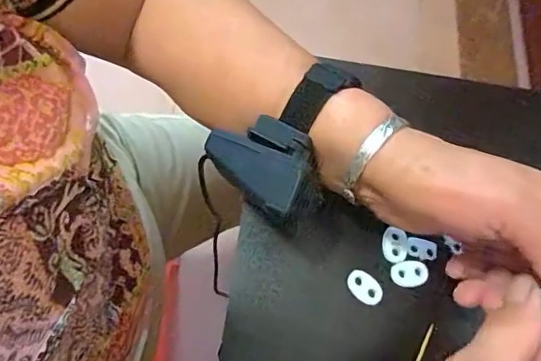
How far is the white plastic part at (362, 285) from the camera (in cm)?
29.8
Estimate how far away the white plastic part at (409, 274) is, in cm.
30.4
